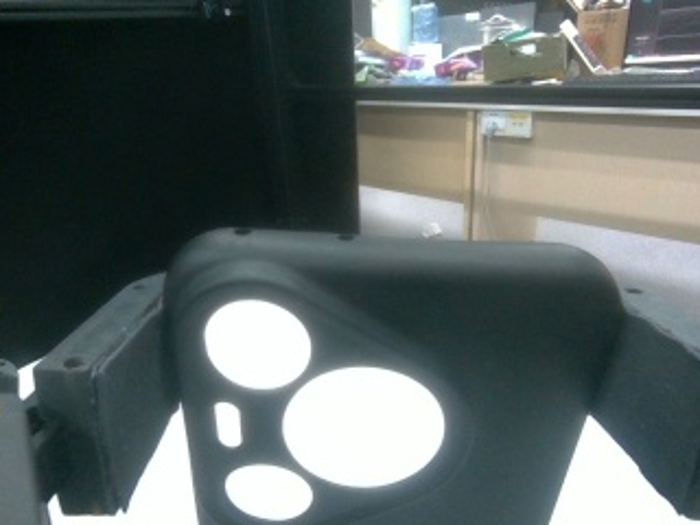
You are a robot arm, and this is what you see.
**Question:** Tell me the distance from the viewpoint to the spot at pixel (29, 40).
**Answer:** Roughly 99.8 centimeters from the viewpoint.

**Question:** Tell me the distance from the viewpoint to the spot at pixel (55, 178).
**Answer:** Roughly 107.4 centimeters from the viewpoint.

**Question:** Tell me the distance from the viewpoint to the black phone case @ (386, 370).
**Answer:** Roughly 8.2 centimeters from the viewpoint.

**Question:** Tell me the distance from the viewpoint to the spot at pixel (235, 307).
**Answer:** Roughly 7.8 centimeters from the viewpoint.

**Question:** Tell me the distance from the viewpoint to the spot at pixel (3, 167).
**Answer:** Roughly 98.3 centimeters from the viewpoint.

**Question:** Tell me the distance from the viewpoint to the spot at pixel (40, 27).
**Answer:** Roughly 101.0 centimeters from the viewpoint.

